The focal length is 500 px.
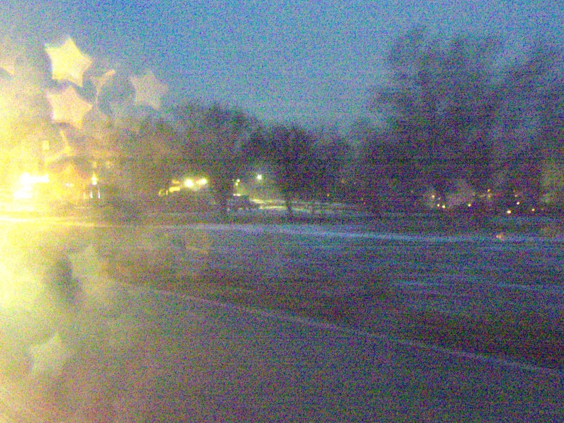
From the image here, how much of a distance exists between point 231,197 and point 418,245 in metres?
24.5

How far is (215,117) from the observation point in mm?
35919

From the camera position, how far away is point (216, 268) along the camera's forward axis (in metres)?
10.2

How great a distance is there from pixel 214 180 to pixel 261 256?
78.8ft

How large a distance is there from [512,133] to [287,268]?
15.1 m

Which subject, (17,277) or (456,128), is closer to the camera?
(17,277)

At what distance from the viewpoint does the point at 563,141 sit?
21.0 meters

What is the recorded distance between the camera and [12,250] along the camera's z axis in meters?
15.1

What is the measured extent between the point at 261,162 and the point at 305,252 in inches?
1037

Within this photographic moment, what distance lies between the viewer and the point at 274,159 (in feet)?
130

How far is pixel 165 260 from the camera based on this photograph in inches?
458

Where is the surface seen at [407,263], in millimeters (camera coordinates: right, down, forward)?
(2570, 1035, 10136)

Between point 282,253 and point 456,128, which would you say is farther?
point 456,128

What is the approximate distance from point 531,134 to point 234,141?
21192 millimetres

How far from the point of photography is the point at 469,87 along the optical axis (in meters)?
21.4

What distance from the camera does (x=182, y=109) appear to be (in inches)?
1483

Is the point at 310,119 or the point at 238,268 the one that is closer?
the point at 238,268

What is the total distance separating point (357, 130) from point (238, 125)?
43.4 ft

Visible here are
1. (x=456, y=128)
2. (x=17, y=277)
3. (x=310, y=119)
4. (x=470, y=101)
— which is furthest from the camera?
(x=310, y=119)

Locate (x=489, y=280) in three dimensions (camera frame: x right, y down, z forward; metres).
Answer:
(3.36, 1.08, 7.99)

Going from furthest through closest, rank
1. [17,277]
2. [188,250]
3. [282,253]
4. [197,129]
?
[197,129] > [188,250] > [282,253] > [17,277]

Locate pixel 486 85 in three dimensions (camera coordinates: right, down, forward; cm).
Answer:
(979, -587, 2327)

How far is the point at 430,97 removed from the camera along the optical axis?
20112 mm
